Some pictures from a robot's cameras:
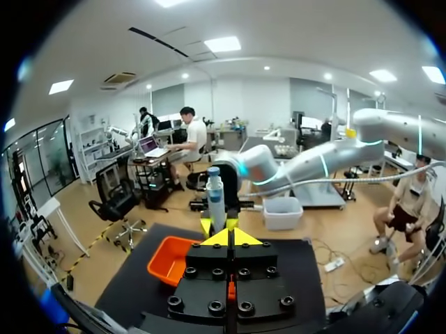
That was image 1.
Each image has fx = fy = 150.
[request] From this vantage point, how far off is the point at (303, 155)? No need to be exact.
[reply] The range from the camera to the point at (303, 155) is 42 cm.
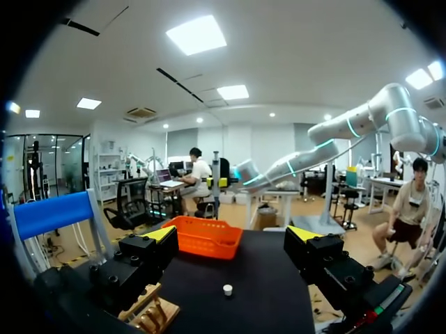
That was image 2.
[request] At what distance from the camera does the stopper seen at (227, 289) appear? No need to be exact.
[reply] In this image, the depth of the stopper seen at (227, 289) is roughly 28 cm.
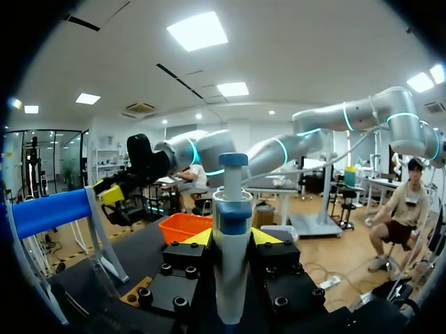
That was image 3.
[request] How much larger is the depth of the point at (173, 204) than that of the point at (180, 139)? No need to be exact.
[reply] The distance from the camera to the point at (173, 204) exceeds that to the point at (180, 139) by 231 cm.
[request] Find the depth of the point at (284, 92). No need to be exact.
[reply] The camera sees the point at (284, 92) at a depth of 281 cm.
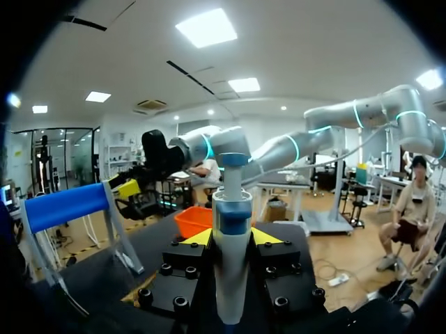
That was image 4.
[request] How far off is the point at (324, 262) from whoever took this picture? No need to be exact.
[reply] The distance between the lens and the point at (324, 262) is 114 cm.
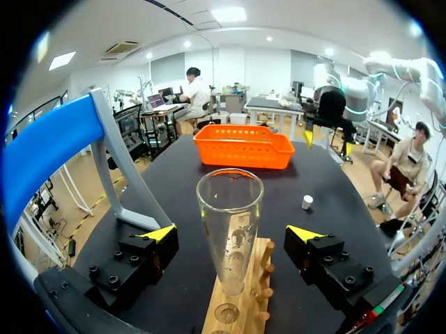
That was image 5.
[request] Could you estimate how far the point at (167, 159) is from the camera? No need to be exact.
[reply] The range from the camera to the point at (167, 159) is 49 cm.
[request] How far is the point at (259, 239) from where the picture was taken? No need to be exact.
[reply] Looking through the camera, the point at (259, 239) is about 23 cm away.
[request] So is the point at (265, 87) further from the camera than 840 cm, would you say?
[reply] Nope
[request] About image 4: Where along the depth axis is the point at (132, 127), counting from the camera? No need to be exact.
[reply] The camera depth at the point at (132, 127) is 413 cm.
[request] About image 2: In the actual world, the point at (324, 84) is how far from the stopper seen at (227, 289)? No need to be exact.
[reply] The point at (324, 84) and the stopper seen at (227, 289) sit about 328 cm from each other.
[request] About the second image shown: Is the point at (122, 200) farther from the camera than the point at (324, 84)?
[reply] Nope
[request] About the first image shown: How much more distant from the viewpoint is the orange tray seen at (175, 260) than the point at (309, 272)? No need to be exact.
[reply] From the viewpoint, the orange tray seen at (175, 260) is farther than the point at (309, 272) by approximately 8 cm.
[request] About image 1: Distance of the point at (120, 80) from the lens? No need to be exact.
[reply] The z-distance from the camera to the point at (120, 80) is 245 cm.
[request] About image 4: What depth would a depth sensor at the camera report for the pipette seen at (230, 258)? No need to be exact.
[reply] In camera coordinates, the pipette seen at (230, 258) has a depth of 10 cm.
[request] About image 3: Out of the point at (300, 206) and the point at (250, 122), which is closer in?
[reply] When the point at (300, 206) and the point at (250, 122) are compared by distance to the camera, the closer is the point at (300, 206).
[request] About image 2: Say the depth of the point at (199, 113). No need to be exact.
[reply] Looking through the camera, the point at (199, 113) is about 397 cm away.
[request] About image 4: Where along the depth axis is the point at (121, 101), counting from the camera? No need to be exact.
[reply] Along the camera's viewing axis, the point at (121, 101) is 272 cm out.
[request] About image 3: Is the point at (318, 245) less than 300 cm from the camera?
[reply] Yep
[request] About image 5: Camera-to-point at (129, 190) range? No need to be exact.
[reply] The camera is separated from the point at (129, 190) by 35 cm.
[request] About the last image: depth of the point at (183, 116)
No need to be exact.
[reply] Relative to the camera, the point at (183, 116) sits at a depth of 225 cm.
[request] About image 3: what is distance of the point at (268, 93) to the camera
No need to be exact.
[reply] Measured from the camera, the point at (268, 93) is 300 cm away.
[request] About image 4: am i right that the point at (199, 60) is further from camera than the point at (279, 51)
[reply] Yep
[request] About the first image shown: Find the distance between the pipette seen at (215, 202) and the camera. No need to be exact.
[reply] The camera depth at the pipette seen at (215, 202) is 21 cm.
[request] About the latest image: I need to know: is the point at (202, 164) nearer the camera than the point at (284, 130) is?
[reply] Yep
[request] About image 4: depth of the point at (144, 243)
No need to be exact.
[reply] The photo places the point at (144, 243) at a depth of 46 cm.
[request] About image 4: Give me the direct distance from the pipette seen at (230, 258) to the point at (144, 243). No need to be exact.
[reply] The segment joining the pipette seen at (230, 258) and the point at (144, 243) has a length of 53 cm.
